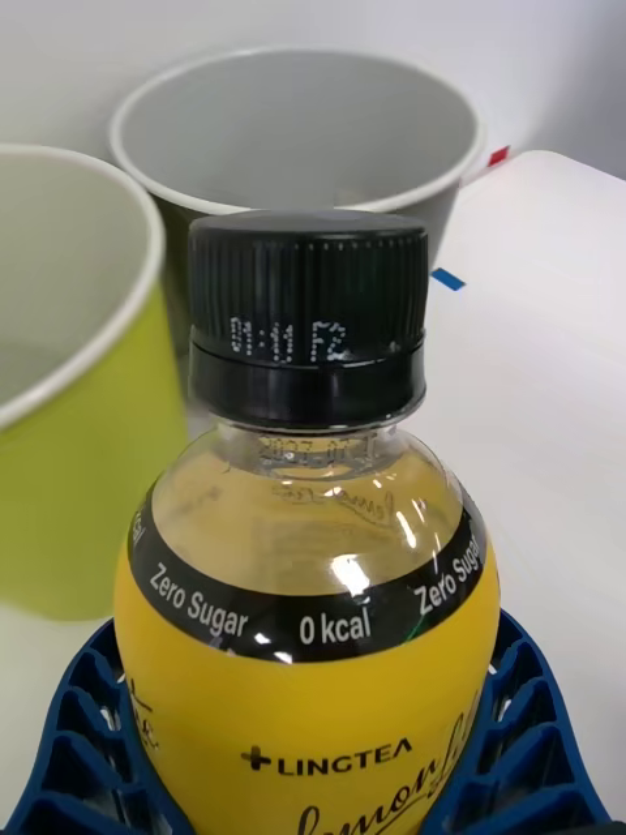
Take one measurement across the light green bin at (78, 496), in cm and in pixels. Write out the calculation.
Real span ≈ 27.9 cm
Opposite edges: (93, 159), (93, 619)
Span in pixels = 619 - 159 = 460 px
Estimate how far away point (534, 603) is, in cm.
35.1
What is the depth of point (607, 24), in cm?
65.3
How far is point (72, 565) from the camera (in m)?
0.270
